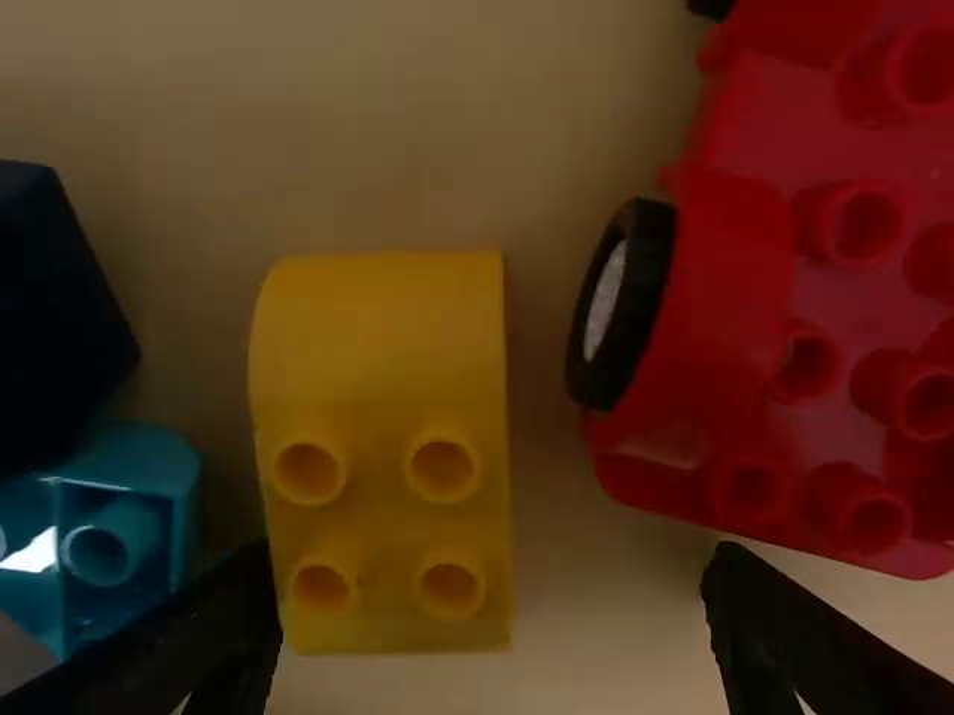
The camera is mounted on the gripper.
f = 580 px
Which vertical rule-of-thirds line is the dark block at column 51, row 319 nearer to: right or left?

Left.

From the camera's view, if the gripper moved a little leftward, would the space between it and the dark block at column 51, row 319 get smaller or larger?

Smaller.

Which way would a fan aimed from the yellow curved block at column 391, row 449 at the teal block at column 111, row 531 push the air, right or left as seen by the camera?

Left.

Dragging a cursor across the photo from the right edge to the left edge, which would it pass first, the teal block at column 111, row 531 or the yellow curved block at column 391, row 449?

The yellow curved block.

